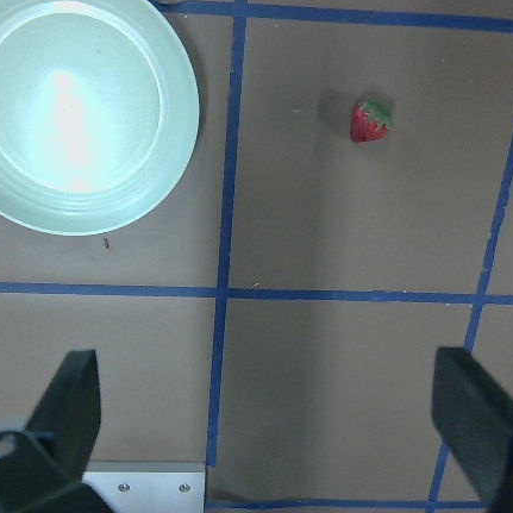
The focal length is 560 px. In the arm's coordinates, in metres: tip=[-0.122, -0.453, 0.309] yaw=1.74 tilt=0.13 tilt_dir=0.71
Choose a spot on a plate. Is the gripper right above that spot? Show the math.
Plate: at (63, 85)
Going straight down, the gripper lands at: (220, 154)
Offset right in the image ≈ -0.118 m
Offset up in the image ≈ 0.058 m
Image right, in the arm's axes = (cos(yaw), sin(yaw)) = (cos(1.74), sin(1.74)) = (-0.168, 0.986)
Image up, in the arm's axes = (-sin(yaw), cos(yaw)) = (-0.986, -0.168)
Move = offset right × image right + offset up × image up = -0.118 × (-0.168, 0.986) + 0.058 × (-0.986, -0.168) = (-0.037, -0.126) m
New position = tip + move = (-0.122, -0.453) + (-0.037, -0.126) = (-0.159, -0.579) m
Distance to move = √((-0.037)² + (-0.126)²) = 0.131 m
Lined up (within 0.02 m)? 0.131 ≥ 0.02, so no
